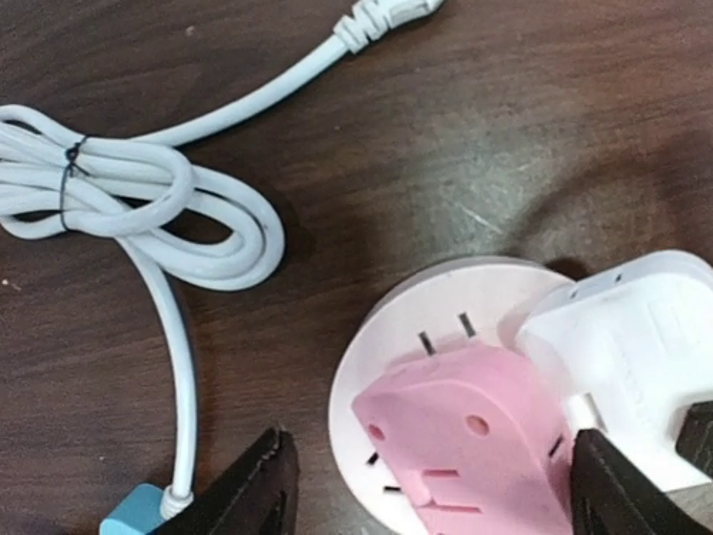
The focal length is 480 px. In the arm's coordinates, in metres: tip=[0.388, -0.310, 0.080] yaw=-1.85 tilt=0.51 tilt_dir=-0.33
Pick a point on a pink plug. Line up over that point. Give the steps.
Pink plug: pixel (459, 435)
Spot straight below the gripper: (432, 440)
Error right in the picture ≈ 0.006 m
Error up in the picture ≈ 0.002 m
Picture right, in the arm's axes = (cos(yaw), sin(yaw)) = (cos(-1.85), sin(-1.85)) = (-0.276, -0.961)
Picture up, in the arm's axes = (-sin(yaw), cos(yaw)) = (0.961, -0.276)
Move = error right * picture right + error up * picture up = 0.006 * (-0.276, -0.961) + 0.002 * (0.961, -0.276) = (0.000, -0.006) m
New position = tip + move = (0.388, -0.310) + (0.000, -0.006) = (0.388, -0.316) m
Distance to move = sqrt(0.000^2 + (-0.006)^2) = 0.006 m
Already lined up (within 0.02 m)? 0.006 < 0.02, so yes
